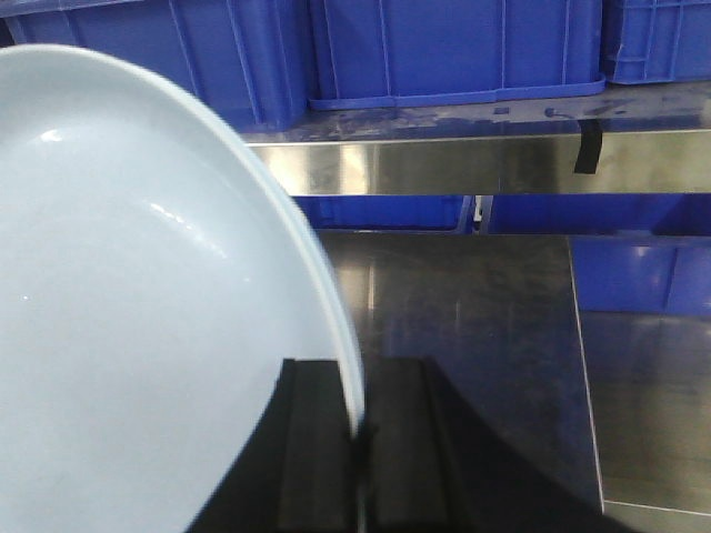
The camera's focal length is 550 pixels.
Question: Report the point-to-point distance between the spot at <136, 443> and the pale plate at <146, 323>.
Answer: 3.2 cm

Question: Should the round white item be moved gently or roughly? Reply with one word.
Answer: Gently

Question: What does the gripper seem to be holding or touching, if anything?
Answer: A white plate or dish

Question: Distance, the spot at <464, 511> to the spot at <546, 227>?
Answer: 119.7 cm

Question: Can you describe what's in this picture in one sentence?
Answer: A dark gripper is at a smooth white plate or dish in front of shiny metal shelving with blue plastic bins on it.

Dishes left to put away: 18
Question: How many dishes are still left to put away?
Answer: 18 dishes

